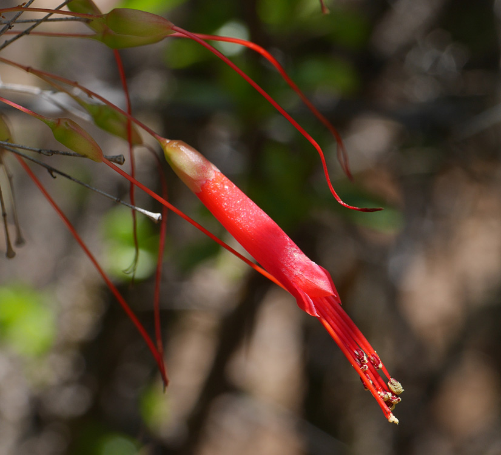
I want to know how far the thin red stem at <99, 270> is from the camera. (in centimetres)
About 8.6 centimetres
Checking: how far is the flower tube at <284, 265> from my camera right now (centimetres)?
About 7.7 centimetres
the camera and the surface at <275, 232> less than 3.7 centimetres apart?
No
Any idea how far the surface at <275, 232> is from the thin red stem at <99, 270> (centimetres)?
About 2.4 centimetres
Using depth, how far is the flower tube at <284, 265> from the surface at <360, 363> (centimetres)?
About 1.5 centimetres
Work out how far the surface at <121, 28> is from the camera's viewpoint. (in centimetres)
About 7.7 centimetres
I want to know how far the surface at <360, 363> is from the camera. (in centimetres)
About 8.0 centimetres
